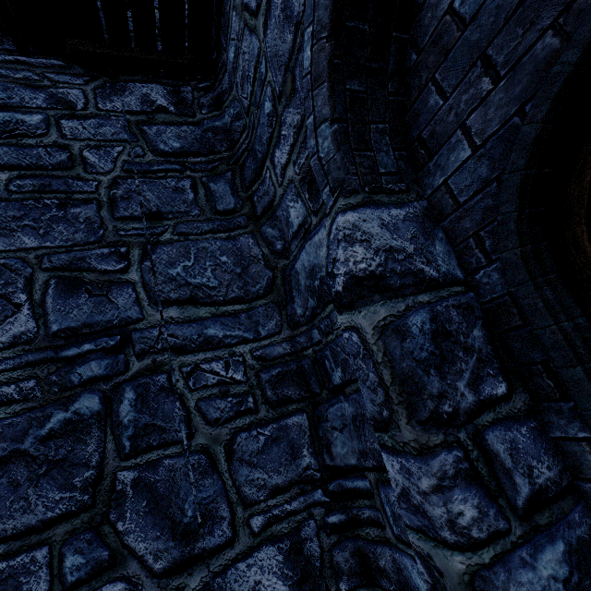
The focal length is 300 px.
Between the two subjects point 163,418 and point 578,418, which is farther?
point 163,418

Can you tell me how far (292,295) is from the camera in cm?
288

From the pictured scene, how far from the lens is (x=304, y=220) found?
2.49 m

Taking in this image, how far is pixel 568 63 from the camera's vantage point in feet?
3.66

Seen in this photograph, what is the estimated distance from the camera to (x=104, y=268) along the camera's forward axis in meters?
2.71

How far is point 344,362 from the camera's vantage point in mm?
2295

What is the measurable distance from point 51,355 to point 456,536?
2.88m

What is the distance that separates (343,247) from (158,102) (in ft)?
11.4

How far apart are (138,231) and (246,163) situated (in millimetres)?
1402

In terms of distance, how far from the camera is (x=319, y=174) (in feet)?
6.61

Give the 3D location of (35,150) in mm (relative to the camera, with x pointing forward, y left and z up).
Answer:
(2926, 2574, 1431)

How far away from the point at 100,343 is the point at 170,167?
81.0 inches

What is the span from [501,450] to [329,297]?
1377mm

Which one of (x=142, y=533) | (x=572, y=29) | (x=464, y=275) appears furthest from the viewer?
(x=142, y=533)

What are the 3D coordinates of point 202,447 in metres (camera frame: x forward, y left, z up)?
(2.41, 0.76, -1.24)

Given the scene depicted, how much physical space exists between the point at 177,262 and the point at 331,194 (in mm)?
1756

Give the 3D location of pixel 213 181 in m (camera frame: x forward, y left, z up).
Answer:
(3.45, 0.96, 1.33)

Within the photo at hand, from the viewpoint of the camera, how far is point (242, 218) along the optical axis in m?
3.30

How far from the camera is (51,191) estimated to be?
2.82 metres

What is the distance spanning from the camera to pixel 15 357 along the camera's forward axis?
2.26 metres

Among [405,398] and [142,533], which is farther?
[142,533]

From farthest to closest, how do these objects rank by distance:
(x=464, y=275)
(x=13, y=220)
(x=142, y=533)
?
(x=13, y=220), (x=142, y=533), (x=464, y=275)

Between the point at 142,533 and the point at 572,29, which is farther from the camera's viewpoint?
the point at 142,533
